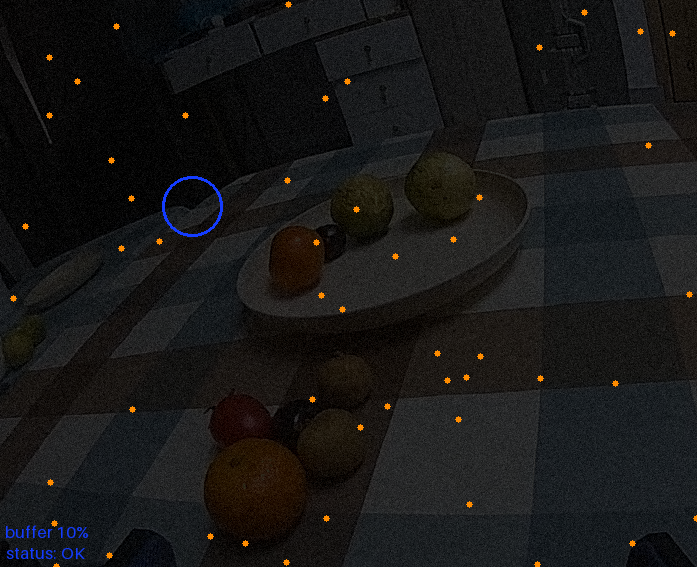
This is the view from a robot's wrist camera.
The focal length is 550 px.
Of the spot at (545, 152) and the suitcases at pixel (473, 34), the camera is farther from the suitcases at pixel (473, 34).
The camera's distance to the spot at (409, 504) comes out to 19.3 cm.
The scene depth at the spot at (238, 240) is 53.1 cm.
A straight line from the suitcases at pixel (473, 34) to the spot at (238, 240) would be 145.5 cm long.
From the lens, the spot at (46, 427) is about 35.5 cm away.
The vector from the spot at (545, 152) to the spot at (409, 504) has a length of 38.4 cm.
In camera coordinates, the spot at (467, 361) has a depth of 25.6 cm.
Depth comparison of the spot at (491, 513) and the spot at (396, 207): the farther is the spot at (396, 207).
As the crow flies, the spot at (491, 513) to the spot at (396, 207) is 29.2 cm.
